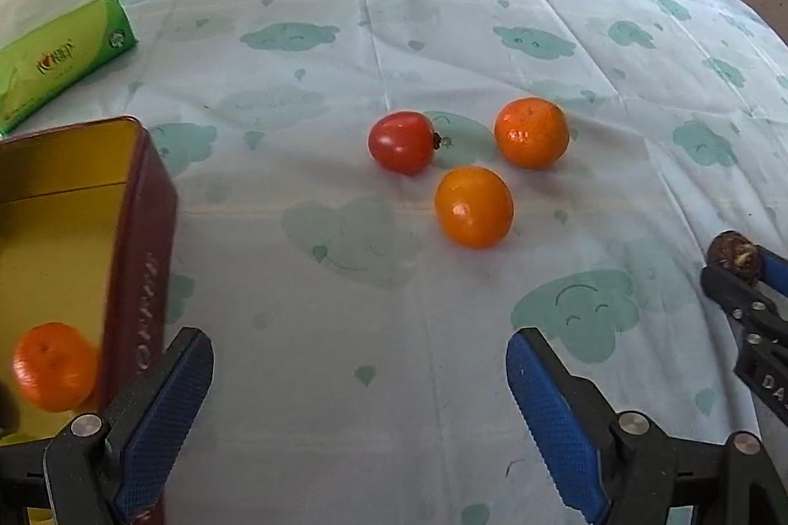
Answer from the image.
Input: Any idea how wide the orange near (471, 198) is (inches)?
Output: Maybe 1.4 inches.
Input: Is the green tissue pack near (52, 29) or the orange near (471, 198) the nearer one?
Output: The orange is nearer the lens.
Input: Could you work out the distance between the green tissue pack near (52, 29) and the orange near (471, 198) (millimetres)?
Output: It's about 301 millimetres.
